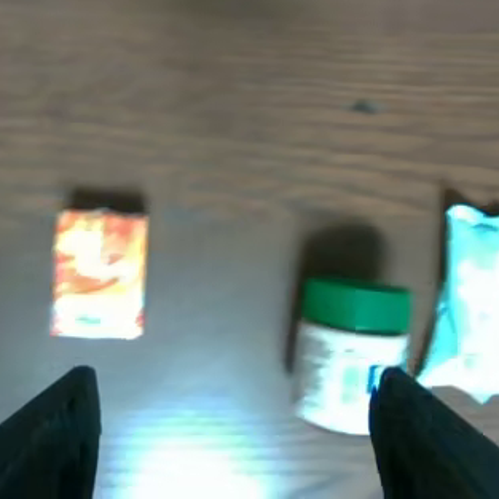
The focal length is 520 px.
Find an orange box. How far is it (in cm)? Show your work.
Position in the image: (98, 235)
Opposite edges: (97, 337), (102, 210)
Apparent size = √((102 - 97)² + (337 - 210)²) = 127 px
Real size ≈ 7.6 cm
Distance from the camera = focal length · real size / apparent size = 520 · 7.6 / 127 = 31.1 cm
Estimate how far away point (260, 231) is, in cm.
34.9
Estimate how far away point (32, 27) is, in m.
0.328
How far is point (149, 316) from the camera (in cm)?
33.9
